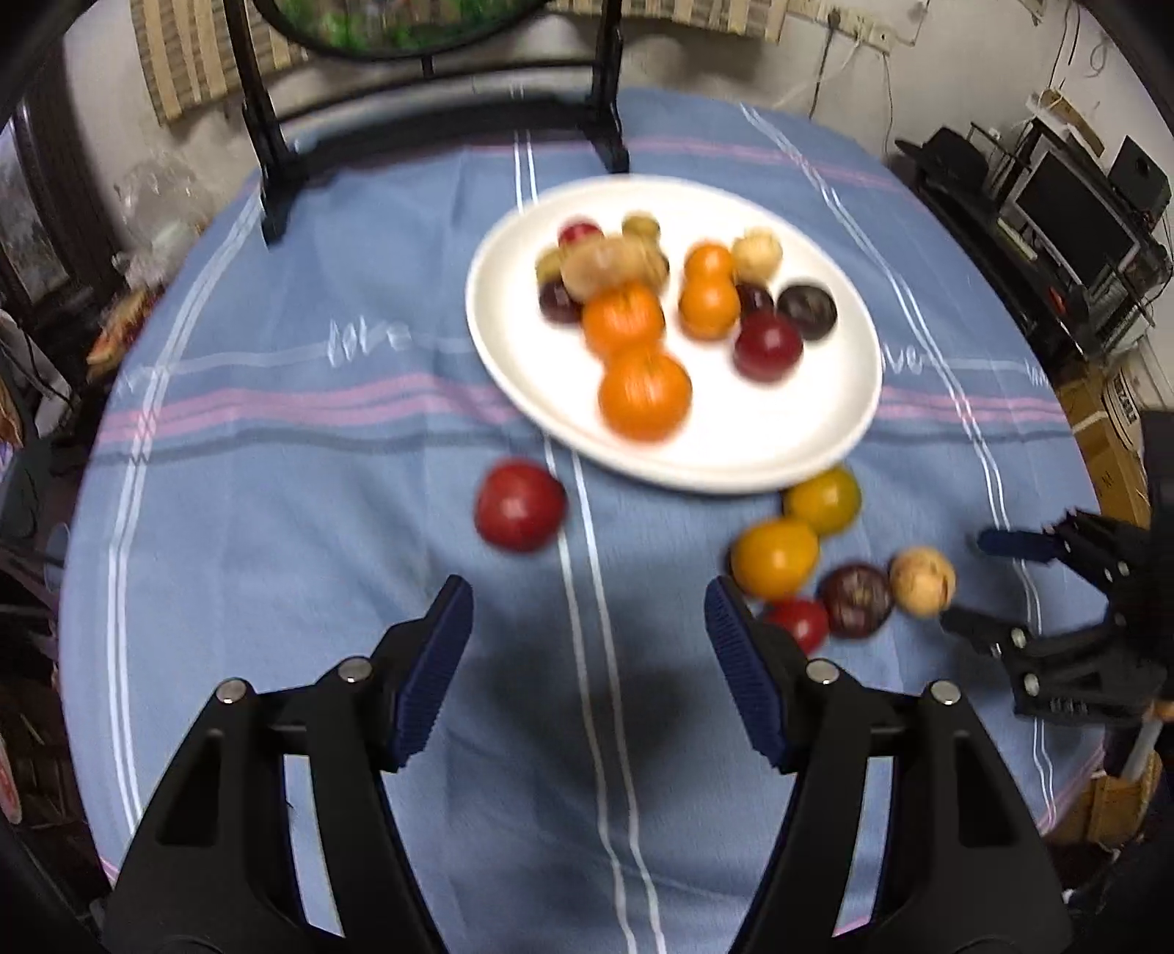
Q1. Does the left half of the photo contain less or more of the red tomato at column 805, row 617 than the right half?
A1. less

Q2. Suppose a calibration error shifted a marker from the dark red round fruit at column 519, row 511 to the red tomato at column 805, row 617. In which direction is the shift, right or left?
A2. right

